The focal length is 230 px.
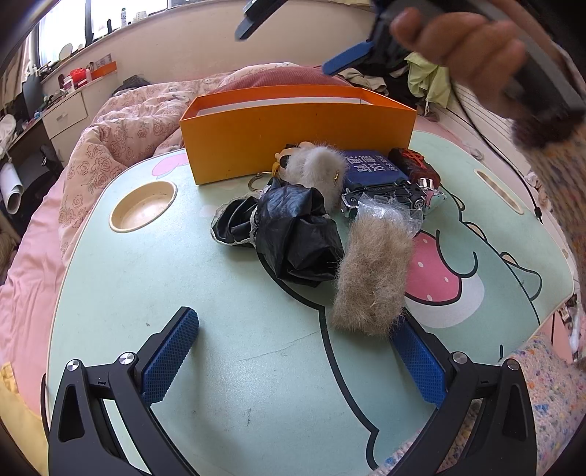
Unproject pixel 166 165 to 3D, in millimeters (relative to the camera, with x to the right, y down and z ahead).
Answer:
(-155, -99, 235)

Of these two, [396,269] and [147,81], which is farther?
[147,81]

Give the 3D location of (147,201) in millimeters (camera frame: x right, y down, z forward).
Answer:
(-149, -46, 196)

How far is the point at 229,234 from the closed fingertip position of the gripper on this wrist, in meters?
0.056

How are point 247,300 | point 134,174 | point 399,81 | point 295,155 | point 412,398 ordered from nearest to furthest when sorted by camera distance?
point 412,398 → point 247,300 → point 295,155 → point 134,174 → point 399,81

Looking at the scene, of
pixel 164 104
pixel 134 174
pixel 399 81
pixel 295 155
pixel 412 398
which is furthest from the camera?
pixel 399 81

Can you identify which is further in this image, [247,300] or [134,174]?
[134,174]

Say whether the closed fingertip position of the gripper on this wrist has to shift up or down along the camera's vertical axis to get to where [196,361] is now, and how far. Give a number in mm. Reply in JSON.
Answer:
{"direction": "down", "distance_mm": 24}

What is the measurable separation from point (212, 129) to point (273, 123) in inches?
2.04

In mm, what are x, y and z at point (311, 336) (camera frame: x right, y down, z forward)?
(10, 46, 109)

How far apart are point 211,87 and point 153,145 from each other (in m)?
0.539

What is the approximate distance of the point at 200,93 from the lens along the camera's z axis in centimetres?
71.9

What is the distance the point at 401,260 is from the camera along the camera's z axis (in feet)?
0.278

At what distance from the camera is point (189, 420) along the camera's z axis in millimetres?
76

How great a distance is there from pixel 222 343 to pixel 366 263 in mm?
81

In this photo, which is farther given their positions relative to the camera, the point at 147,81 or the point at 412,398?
the point at 147,81

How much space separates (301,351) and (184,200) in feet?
0.532

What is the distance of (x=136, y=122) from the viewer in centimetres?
36.3

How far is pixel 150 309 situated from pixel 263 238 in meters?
0.084

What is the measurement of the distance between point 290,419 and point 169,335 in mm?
66

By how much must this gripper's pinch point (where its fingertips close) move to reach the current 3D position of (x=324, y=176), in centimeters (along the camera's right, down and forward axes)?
(2.3, -8.4, 2.4)

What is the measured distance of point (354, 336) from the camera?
10.8 cm

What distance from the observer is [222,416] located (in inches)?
3.13

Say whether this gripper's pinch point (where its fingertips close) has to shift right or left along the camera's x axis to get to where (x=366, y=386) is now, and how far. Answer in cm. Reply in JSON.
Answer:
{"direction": "right", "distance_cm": 3.6}

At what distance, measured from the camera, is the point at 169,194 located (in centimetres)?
19.6

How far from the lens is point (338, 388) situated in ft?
0.296

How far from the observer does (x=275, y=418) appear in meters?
0.080
